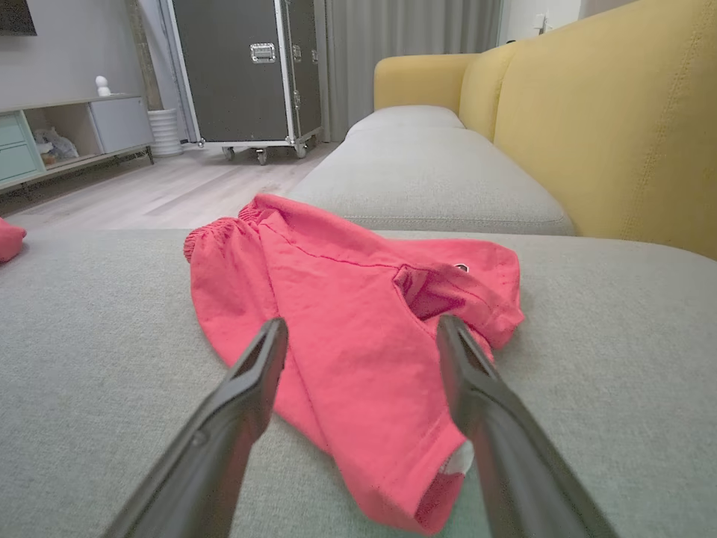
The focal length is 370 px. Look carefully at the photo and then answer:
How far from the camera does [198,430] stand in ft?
0.222

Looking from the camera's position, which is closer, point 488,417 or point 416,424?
point 488,417

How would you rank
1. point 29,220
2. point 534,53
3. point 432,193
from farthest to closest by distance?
point 29,220
point 534,53
point 432,193

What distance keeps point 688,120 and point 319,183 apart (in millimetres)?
583

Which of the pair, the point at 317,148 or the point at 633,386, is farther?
the point at 317,148

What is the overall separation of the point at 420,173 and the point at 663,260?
463mm

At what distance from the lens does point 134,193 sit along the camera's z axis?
83.82 inches

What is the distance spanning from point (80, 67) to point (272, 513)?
3457mm

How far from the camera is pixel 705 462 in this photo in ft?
0.565

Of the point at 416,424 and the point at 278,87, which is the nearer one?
the point at 416,424

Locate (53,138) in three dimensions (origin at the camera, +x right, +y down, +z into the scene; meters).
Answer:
(-1.898, -0.813, 2.281)

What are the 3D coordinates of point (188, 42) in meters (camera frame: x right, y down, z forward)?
(-1.092, -1.456, 2.433)

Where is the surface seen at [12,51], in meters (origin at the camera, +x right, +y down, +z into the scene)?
(-2.027, -1.277, 2.127)

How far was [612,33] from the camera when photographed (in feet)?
2.127

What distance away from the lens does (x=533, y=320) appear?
27.3cm

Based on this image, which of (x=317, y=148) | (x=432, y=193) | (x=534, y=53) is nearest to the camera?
(x=432, y=193)

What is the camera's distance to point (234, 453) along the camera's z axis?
0.225 feet

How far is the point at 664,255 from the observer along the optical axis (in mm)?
407

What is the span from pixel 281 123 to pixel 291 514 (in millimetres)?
2718

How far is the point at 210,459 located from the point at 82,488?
17.2 cm

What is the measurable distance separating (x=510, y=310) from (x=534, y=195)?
532 millimetres

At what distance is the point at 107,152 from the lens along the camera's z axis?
2453 millimetres

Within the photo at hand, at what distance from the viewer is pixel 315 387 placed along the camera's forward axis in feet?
0.617
